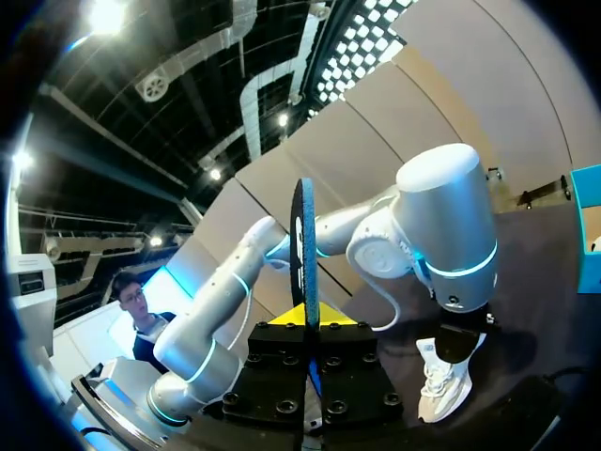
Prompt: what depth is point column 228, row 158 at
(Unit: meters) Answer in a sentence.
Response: In this image, the depth of point column 228, row 158 is roughly 5.83m.

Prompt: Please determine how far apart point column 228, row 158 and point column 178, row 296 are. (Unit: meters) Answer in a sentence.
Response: The actual distance between point column 228, row 158 and point column 178, row 296 is close to 5.53m.

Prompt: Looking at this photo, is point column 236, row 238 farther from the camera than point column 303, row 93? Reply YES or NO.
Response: NO.

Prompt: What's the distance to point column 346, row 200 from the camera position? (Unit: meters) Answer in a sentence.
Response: The image puts point column 346, row 200 at a depth of 1.98m.

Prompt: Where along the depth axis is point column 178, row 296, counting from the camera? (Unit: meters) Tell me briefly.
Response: The camera depth at point column 178, row 296 is 1.48m.

